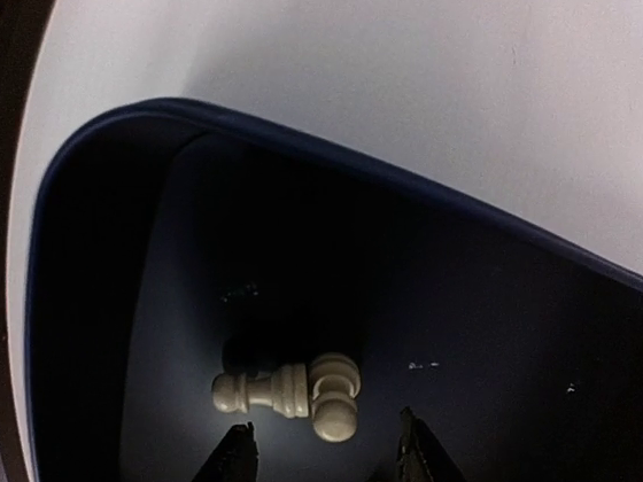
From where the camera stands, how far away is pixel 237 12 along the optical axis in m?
0.098

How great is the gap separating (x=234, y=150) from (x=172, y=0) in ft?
0.169

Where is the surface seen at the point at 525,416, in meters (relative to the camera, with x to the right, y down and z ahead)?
(0.075, 0.065, 0.122)

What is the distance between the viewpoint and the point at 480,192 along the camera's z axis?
0.109 meters

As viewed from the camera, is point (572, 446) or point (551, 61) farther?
point (572, 446)

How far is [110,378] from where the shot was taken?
4.07 inches

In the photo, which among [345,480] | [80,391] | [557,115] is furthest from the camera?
[345,480]

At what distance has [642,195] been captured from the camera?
11.0cm

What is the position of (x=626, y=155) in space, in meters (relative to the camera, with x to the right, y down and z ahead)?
(0.106, -0.030, 0.107)

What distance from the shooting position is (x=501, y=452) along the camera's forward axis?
0.125m

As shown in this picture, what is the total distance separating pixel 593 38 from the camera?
9.9 cm

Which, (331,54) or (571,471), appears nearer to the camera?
(331,54)

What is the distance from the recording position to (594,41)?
100 mm

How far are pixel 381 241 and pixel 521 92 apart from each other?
6.3 cm

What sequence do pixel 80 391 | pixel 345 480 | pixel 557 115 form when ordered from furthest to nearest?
pixel 345 480
pixel 557 115
pixel 80 391

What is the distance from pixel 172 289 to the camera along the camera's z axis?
111 mm

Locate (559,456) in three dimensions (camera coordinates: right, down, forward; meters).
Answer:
(0.096, 0.088, 0.124)

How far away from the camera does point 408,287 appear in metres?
0.112

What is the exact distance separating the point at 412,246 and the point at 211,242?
0.057m

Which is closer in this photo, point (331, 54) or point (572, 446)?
point (331, 54)

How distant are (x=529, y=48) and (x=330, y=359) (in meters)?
0.113

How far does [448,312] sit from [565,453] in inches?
3.55

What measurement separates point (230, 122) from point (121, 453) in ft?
0.448
